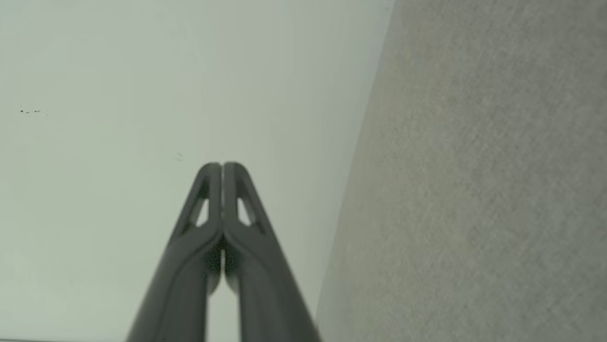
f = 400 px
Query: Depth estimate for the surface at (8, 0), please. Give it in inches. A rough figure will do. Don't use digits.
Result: seventeen inches
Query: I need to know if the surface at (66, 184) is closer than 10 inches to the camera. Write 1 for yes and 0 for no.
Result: 0
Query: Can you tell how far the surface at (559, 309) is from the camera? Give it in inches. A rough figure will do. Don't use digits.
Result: seven inches
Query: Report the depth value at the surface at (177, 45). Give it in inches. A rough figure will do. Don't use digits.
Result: twenty inches
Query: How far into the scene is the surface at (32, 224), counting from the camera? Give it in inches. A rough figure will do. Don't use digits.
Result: twenty-four inches
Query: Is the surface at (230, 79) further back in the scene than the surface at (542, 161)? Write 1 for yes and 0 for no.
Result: 1
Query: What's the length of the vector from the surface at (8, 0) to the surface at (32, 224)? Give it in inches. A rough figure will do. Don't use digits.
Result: fifteen inches
